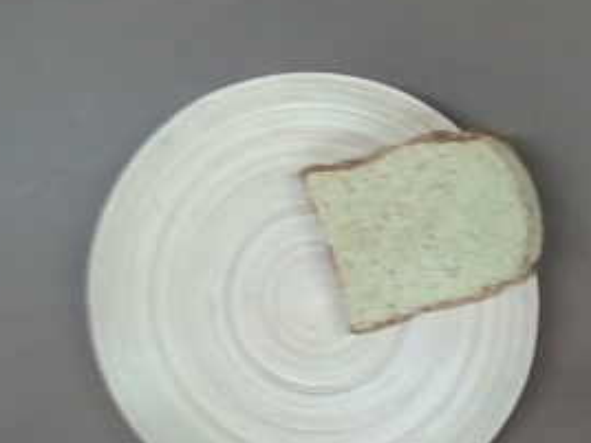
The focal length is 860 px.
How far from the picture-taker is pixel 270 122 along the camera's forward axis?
58.3 centimetres

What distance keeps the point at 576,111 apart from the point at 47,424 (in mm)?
446

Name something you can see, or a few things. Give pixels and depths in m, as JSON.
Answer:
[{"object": "toast", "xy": [426, 232], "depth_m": 0.546}, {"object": "plate", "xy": [248, 349], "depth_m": 0.606}]

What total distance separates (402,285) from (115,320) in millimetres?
202

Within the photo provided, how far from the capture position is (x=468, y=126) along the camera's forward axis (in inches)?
23.27

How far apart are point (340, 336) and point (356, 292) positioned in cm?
4.2

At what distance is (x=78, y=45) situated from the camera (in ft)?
2.100

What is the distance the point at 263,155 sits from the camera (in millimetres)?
589

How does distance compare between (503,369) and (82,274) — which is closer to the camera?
(503,369)

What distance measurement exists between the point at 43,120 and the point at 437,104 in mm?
279

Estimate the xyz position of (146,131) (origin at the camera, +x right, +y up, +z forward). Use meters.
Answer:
(-0.102, 0.062, 0.635)

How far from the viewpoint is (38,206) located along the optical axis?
65.1 cm

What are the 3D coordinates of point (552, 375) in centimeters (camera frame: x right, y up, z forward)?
(18.3, -10.9, 58.4)

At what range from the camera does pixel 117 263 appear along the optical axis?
0.607 m

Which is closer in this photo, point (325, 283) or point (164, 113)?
point (325, 283)

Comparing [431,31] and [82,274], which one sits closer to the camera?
[431,31]

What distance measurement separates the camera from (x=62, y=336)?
2.139 ft

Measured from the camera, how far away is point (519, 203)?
0.521 metres
